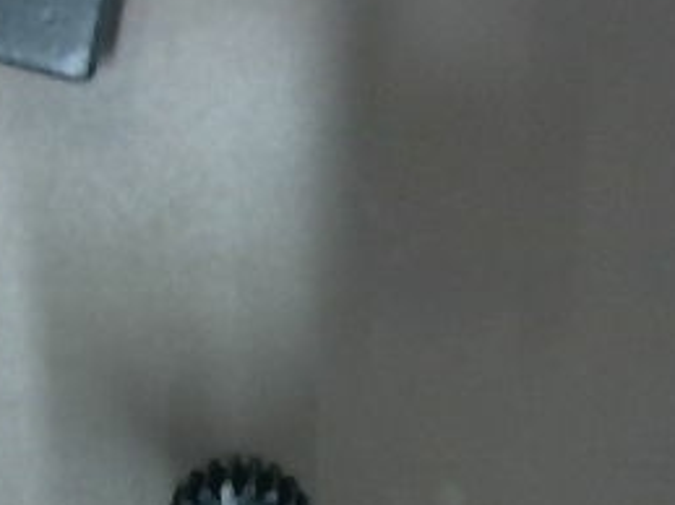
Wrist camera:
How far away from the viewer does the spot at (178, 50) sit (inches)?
6.5 inches
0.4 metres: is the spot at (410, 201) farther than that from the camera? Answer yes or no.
No
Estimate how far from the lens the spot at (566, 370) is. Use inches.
6.9 inches
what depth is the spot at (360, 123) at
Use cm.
16.6 centimetres
